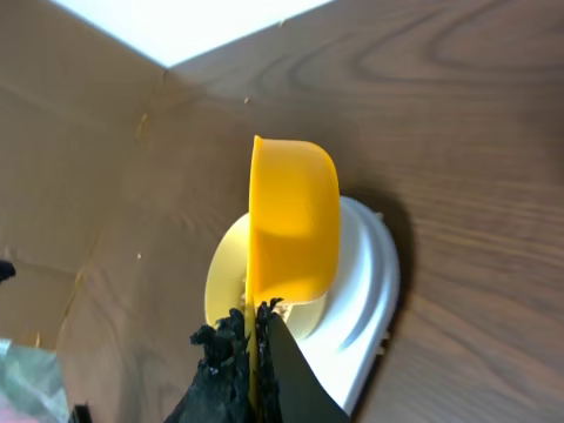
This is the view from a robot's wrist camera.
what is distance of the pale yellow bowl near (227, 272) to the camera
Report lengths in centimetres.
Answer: Estimated at 35.8 cm.
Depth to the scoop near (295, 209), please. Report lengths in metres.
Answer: Its depth is about 0.127 m.
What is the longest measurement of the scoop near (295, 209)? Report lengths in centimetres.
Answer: Looks like 6.0 cm.
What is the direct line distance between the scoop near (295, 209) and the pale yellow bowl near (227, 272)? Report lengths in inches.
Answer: I'd say 9.5 in.
